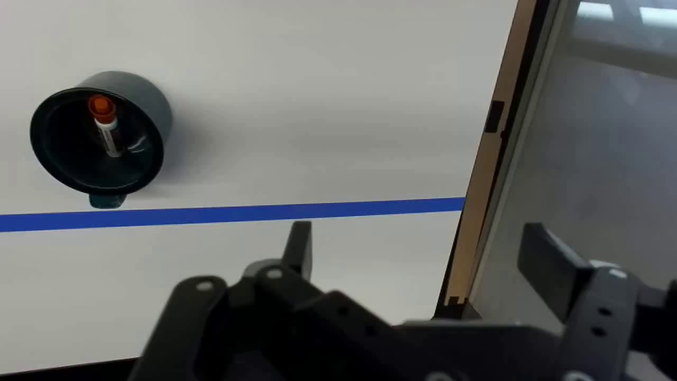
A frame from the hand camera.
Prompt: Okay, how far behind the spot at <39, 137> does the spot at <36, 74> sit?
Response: Roughly 5.5 cm.

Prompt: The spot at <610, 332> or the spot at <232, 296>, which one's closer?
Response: The spot at <610, 332>.

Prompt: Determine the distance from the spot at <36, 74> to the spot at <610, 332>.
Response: Roughly 49.5 cm.

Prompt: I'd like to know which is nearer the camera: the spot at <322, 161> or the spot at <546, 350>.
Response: The spot at <546, 350>.

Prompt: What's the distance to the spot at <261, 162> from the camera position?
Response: Roughly 48.6 cm.

